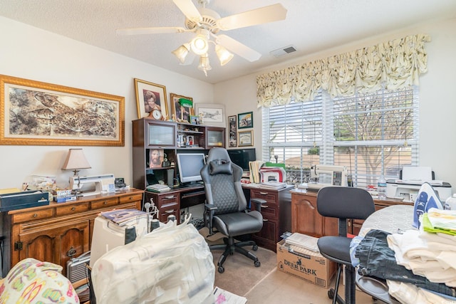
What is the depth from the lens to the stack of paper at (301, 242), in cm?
237.5
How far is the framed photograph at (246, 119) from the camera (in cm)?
377.1
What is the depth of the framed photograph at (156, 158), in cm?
307.4
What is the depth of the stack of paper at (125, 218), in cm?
131.2
